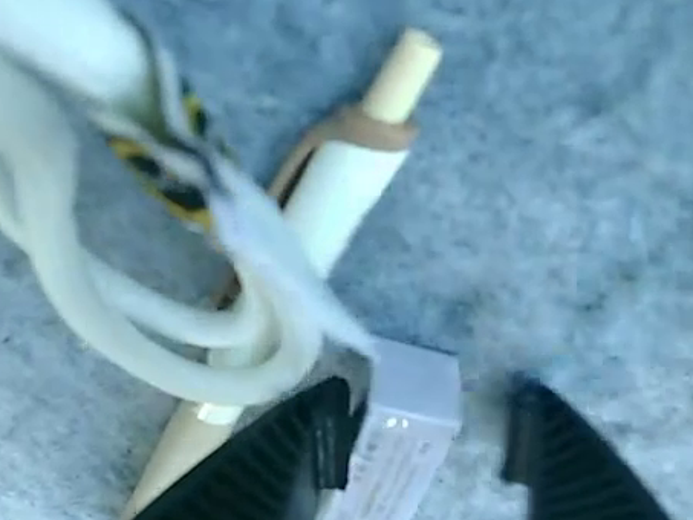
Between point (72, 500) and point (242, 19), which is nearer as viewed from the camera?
point (242, 19)

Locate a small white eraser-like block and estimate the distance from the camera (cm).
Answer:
(389,481), 11.6 cm

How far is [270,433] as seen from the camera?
11.0 cm

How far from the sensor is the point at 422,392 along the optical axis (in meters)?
0.112

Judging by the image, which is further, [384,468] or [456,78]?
[384,468]

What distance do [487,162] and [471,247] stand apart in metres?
0.014

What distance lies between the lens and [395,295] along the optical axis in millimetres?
111

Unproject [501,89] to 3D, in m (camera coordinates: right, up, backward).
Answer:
(0.020, 0.022, -0.088)

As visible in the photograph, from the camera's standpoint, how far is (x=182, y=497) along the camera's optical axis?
9.6 centimetres

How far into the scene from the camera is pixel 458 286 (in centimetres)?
10.7

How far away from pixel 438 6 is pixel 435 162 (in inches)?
0.82

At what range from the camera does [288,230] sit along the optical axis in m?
0.098

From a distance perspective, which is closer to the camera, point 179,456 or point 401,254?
point 401,254

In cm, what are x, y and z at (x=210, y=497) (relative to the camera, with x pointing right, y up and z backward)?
(-1.9, -3.3, -9.7)

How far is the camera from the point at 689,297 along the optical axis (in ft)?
0.324

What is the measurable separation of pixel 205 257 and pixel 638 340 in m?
0.071

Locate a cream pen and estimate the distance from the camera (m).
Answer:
[338,195], 0.095 m

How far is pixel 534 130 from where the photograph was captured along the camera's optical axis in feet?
0.295

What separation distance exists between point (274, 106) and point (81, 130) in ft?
0.102
